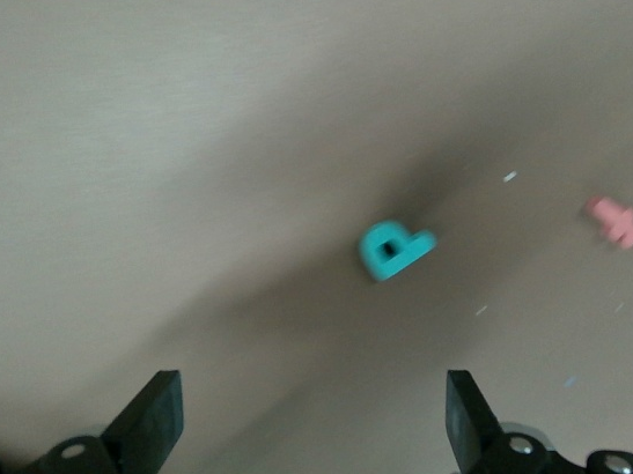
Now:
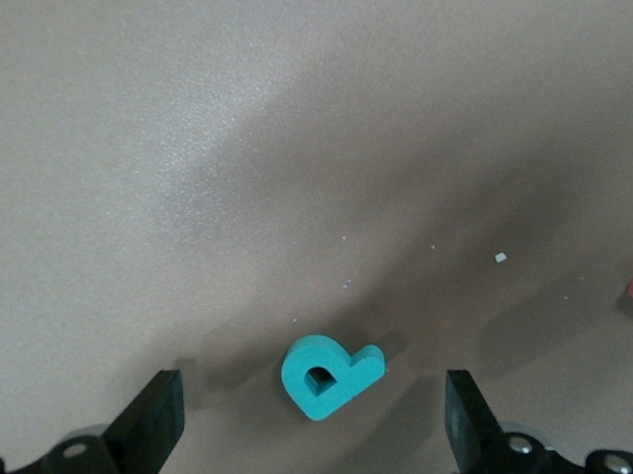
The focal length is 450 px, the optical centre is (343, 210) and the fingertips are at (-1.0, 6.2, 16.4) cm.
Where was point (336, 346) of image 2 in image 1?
[399, 229]
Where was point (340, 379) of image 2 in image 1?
[402, 251]
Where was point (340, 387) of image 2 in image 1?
[403, 256]
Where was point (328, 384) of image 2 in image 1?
[393, 254]
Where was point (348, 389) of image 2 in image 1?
[407, 257]
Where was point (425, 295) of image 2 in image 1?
[459, 199]
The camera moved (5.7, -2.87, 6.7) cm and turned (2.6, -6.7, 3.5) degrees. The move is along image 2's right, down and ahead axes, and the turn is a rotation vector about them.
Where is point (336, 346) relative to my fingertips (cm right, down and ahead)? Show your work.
Match in image 1: (399, 229)
Lens distortion: small
Corrected for the turn = (399, 229) rotated by (-2.6, 6.7, -3.5) degrees = (455, 245)
Shift in x = 455 - 336 = 119 px
Pixels from centre = 455 - 343 = 112 px
Depth = (focal length · move right - pixels from centre · move ahead) / shift = (450 · 5.7 - 112 · 6.7) / 119 = (2565 - 750.4) / 119 = 1814.6 / 119 = 15.2 cm
Right of the camera = (x - centre x) · depth / focal length = (336 - 343) · 15.2 / 450 = -0.2 cm
Down from the camera = (y - centre y) · depth / focal length = (346 - 210) · 15.2 / 450 = 4.6 cm
Offset = (right, down, depth) - fingertips = (-0.2, 4.6, 15.2) - (-1.0, 6.2, 16.4) = (0.8, -1.6, -1.2) cm
Between the fingers? maybe
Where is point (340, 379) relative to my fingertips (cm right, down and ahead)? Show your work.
Match in image 1: (402, 251)
Lens distortion: small
Corrected for the turn = (402, 251) rotated by (-2.6, 6.7, -3.5) degrees = (460, 267)
Shift in x = 460 - 340 = 120 px
Pixels from centre = 460 - 343 = 117 px
Depth = (focal length · move right - pixels from centre · move ahead) / shift = (450 · 5.7 - 117 · 6.7) / 120 = (2565 - 783.9) / 120 = 1781.1 / 120 = 14.8 cm
Right of the camera = (x - centre x) · depth / focal length = (340 - 343) · 14.8 / 450 = -0.1 cm
Down from the camera = (y - centre y) · depth / focal length = (379 - 210) · 14.8 / 450 = 5.6 cm
Offset = (right, down, depth) - fingertips = (-0.1, 5.6, 14.8) - (-1.0, 6.2, 16.4) = (0.9, -0.6, -1.6) cm
Between the fingers? yes
